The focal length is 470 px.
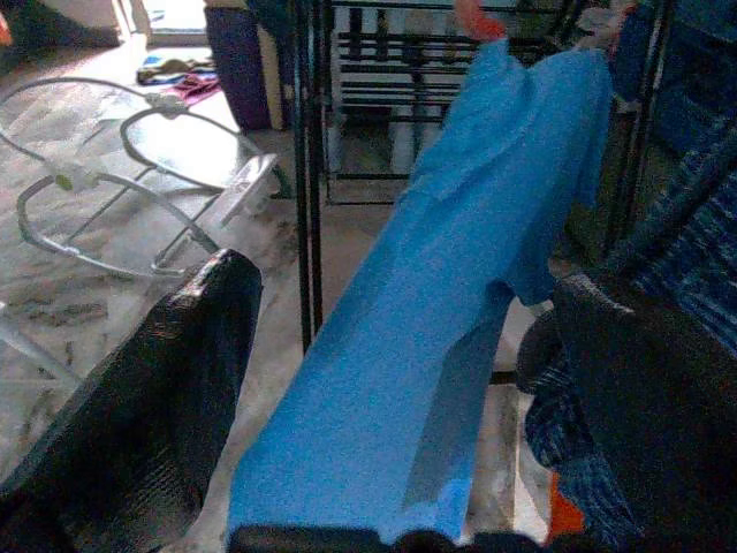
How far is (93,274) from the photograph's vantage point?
1.127m

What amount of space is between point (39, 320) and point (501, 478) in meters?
1.018

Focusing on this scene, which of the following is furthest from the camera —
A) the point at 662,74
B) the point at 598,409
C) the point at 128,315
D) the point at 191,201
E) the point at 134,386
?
the point at 191,201

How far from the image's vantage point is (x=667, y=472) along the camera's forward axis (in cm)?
6.8

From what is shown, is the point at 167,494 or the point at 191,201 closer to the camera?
the point at 167,494

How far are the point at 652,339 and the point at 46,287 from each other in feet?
4.258

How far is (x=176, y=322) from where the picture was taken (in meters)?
0.070

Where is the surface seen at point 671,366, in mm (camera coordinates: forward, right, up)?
(67, 44, -14)

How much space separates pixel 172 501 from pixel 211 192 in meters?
1.411

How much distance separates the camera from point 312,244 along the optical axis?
2.613ft

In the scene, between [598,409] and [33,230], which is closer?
[598,409]

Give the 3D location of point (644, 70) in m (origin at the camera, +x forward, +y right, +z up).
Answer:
(0.746, 0.445, 0.324)

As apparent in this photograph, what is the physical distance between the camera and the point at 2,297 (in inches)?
41.83

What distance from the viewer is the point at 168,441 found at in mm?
61

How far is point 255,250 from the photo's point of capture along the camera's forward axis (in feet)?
3.983

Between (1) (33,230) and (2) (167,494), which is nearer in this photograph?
(2) (167,494)

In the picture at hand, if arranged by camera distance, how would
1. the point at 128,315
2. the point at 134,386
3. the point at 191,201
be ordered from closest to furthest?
the point at 134,386 < the point at 128,315 < the point at 191,201

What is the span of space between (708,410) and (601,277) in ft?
0.117

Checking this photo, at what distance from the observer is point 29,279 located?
43.64 inches

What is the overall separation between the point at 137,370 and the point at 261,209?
109.7 cm

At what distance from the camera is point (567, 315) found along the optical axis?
97 mm

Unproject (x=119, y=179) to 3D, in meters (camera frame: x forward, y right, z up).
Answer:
(1.012, -0.546, 0.202)

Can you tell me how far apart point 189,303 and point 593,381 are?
0.074 meters
